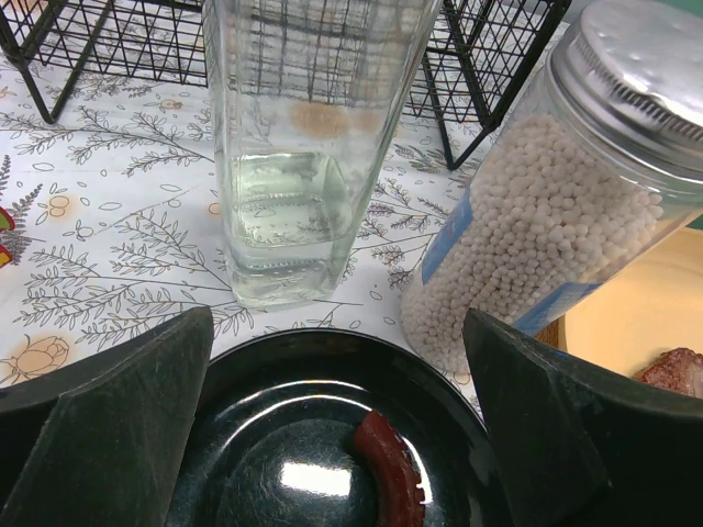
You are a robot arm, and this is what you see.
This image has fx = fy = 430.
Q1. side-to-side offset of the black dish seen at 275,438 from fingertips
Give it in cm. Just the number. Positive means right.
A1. -2.6

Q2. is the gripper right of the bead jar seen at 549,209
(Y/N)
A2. N.

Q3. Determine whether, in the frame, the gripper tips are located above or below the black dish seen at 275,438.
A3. Above.

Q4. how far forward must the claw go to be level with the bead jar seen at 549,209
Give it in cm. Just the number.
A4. 0.8

